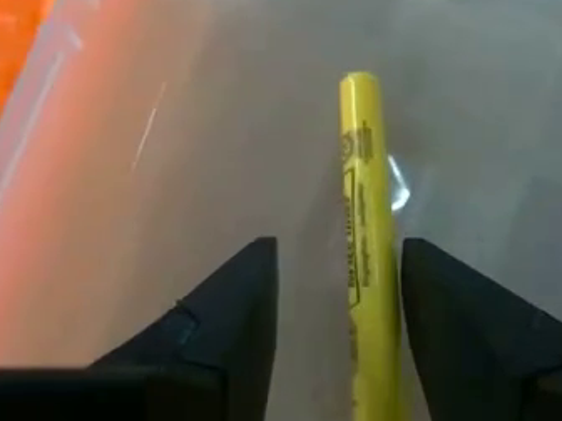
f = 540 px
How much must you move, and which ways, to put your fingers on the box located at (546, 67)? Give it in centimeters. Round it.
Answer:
5 cm right, 3 cm up, 4 cm forward
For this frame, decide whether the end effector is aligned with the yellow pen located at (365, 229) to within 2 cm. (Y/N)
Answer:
Y
